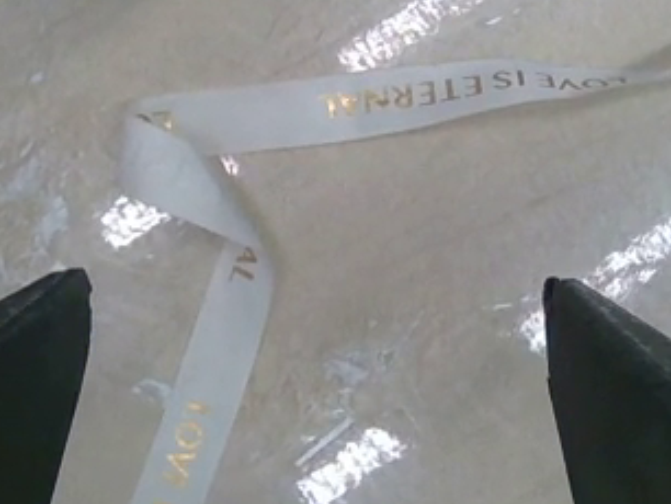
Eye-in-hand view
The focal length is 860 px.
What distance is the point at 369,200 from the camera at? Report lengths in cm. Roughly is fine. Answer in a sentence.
I'd estimate 32 centimeters.

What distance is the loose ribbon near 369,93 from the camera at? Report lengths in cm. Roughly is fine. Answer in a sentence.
I'd estimate 31 centimeters.

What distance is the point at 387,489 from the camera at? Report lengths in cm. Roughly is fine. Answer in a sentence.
I'd estimate 33 centimeters.

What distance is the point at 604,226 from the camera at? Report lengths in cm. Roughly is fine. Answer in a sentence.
I'd estimate 32 centimeters.

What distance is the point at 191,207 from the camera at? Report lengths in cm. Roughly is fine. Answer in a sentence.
I'd estimate 29 centimeters.

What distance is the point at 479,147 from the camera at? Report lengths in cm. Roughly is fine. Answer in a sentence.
I'd estimate 32 centimeters.

